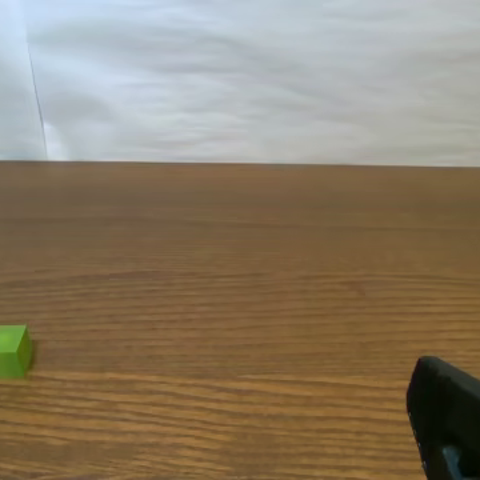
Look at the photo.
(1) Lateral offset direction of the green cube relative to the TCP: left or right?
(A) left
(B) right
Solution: (A)
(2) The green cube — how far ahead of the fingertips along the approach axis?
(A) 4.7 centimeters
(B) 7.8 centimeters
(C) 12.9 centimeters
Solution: (C)
